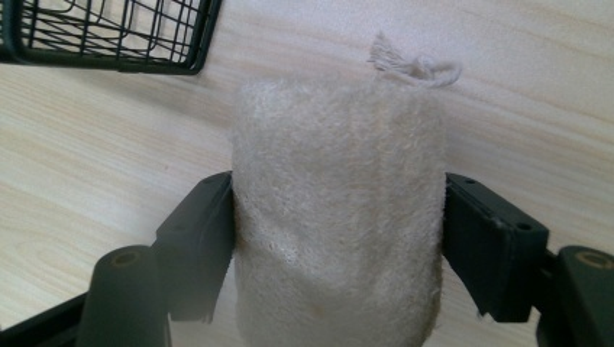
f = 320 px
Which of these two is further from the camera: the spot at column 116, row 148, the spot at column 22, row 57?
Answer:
the spot at column 116, row 148
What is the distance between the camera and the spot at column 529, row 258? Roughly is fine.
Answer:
7 centimeters
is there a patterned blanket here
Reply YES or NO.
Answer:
NO
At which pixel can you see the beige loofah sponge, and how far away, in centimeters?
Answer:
column 336, row 217, 8 centimeters
